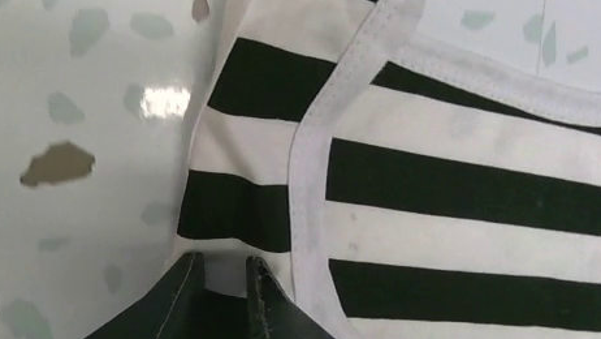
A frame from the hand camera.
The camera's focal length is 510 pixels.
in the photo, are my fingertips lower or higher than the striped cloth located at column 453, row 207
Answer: In the photo, the fingertips appear lower than the striped cloth located at column 453, row 207.
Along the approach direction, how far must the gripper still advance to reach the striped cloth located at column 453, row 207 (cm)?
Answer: 2.9 cm from the fingertips.
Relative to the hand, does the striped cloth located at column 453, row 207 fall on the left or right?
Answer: Right.
